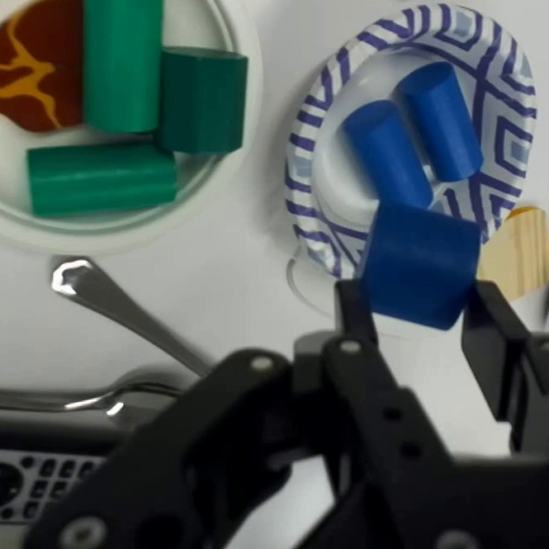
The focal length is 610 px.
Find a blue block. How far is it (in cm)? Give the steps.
Location: (418, 265)
Edge pixels: (364, 250), (474, 281)
Size in pixels = √((474 − 364)² + (281 − 250)²) = 114 px
Physical size ≈ 3.1 cm
Depth = focal length × physical size ÷ size in pixels = 610 × 3.1 ÷ 114 = 16.6 cm
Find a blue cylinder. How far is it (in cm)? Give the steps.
Location: (428, 87)
Edge pixels: (421, 68), (468, 177)
Size in pixels = √((468 − 421)² + (177 − 68)²) = 119 px
Physical size ≈ 6.3 cm
Depth = focal length × physical size ÷ size in pixels = 610 × 6.3 ÷ 119 = 32.3 cm
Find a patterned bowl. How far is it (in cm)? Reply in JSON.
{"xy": [443, 31], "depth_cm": 28.2}
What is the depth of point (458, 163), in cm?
32.5
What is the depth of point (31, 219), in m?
0.265
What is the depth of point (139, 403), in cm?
33.2
